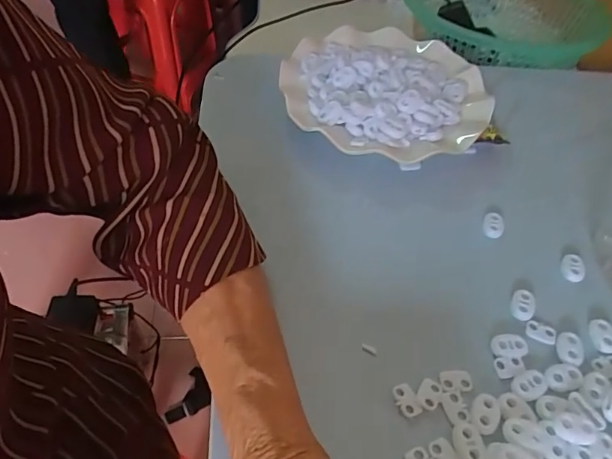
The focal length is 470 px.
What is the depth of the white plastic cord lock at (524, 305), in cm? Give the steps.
Endpoints: (522, 289), (522, 321)
Physical size ~ 2.1 cm
Size in pixels = 321 - 289 = 32 px
Distance = focal length * physical size / size in pixels = 470 * 2.1 / 32 = 30.8 cm
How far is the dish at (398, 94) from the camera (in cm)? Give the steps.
Endpoints: (282, 62), (488, 125)
Physical size ~ 19.0 cm
Size in pixels = sqrt((488 - 282)**2 + (125 - 62)**2) = 215 px
Distance = focal length * physical size / size in pixels = 470 * 19.0 / 215 = 41.5 cm
